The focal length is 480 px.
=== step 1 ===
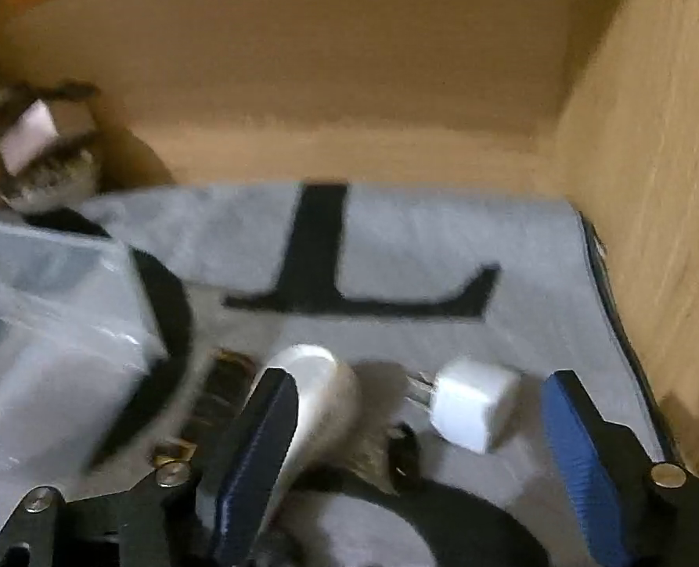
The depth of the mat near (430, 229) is 33.9 cm.
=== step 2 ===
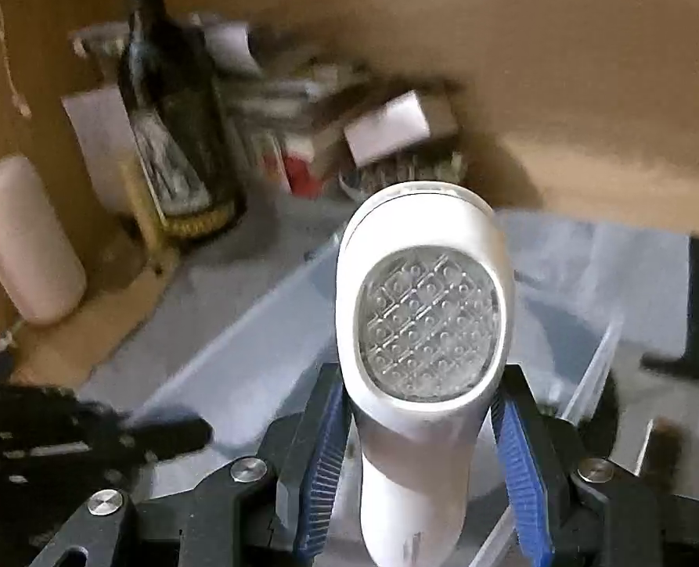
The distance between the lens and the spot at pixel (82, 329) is 39.6 cm.
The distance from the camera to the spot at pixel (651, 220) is 36.1 cm.
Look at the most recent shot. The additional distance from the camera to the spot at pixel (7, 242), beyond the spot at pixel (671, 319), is 7.5 cm.
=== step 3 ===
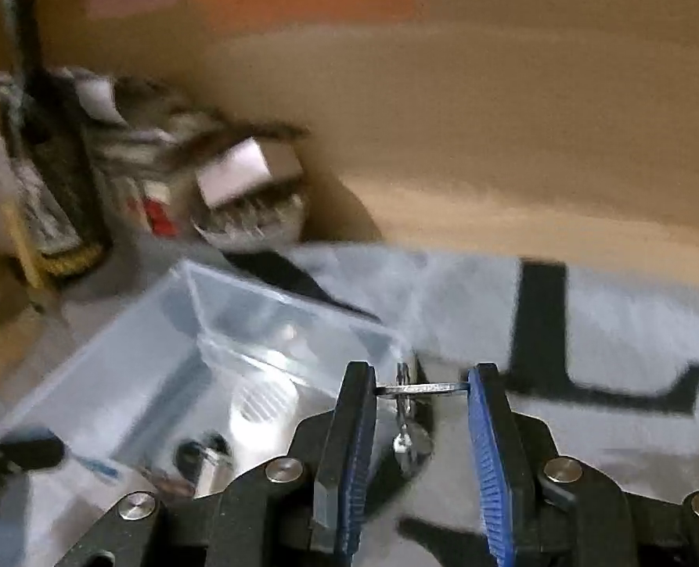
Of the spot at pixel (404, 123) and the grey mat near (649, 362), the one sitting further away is the spot at pixel (404, 123).
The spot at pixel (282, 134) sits 43.0 cm from the camera.
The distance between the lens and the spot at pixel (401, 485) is 24.9 cm.
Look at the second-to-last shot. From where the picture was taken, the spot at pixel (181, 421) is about 21.0 cm away.
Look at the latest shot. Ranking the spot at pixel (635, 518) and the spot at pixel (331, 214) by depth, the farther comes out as the spot at pixel (331, 214).
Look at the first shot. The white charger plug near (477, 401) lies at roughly 19.5 cm from the camera.
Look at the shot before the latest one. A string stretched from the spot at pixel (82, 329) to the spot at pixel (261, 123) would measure 24.5 cm.
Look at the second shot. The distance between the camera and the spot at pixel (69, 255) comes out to 40.8 cm.
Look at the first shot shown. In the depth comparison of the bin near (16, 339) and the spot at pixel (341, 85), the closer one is the bin near (16, 339).
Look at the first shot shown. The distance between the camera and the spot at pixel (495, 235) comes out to 32.2 cm.
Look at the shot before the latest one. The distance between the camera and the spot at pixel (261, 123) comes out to 37.2 cm.
